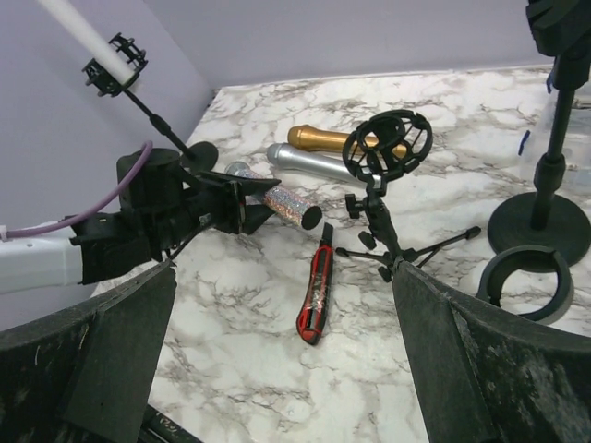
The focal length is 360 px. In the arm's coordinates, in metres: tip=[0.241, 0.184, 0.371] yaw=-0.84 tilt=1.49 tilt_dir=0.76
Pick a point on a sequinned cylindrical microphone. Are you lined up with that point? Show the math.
Sequinned cylindrical microphone: at (290, 207)
Where the gripper would land, going straight down: (418, 402)
Gap right in the image ~ -0.109 m
Gap up in the image ~ 0.239 m
Image right, in the arm's axes = (cos(yaw), sin(yaw)) = (cos(-0.84), sin(-0.84)) = (0.667, -0.745)
Image up, in the arm's axes = (-sin(yaw), cos(yaw)) = (0.745, 0.667)
Move = gap right * image right + gap up * image up = -0.109 * (0.667, -0.745) + 0.239 * (0.745, 0.667) = (0.105, 0.241) m
Goal = tip + move = (0.241, 0.184) + (0.105, 0.241) = (0.346, 0.425) m
Distance to move = sqrt(0.105**2 + 0.241**2) = 0.263 m
Lined up (within 0.02 m)? 0.263 >= 0.02, so no
